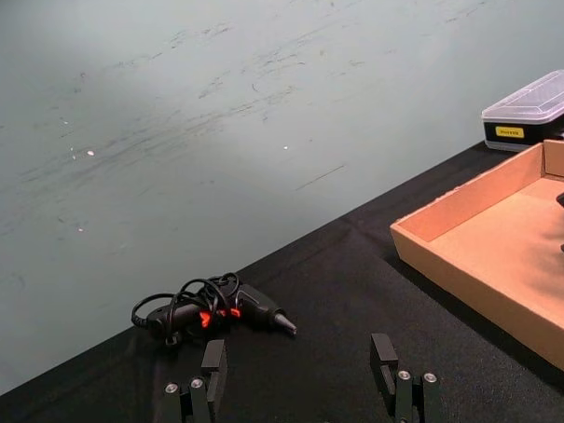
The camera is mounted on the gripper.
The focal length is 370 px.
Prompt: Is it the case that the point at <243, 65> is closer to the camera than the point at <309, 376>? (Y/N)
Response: N

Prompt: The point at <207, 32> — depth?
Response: About 612 millimetres

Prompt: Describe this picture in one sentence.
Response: Two dark gripper fingers reach over a black surface beside a scuffed pale wall, with a black corded tool with orange parts on the left, and an open brown box and a clear-lidded case on the right.

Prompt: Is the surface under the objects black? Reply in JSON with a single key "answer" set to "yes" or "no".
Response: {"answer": "yes"}

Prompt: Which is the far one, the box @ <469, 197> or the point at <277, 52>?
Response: The point at <277, 52>

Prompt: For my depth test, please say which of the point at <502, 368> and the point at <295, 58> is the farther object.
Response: The point at <295, 58>

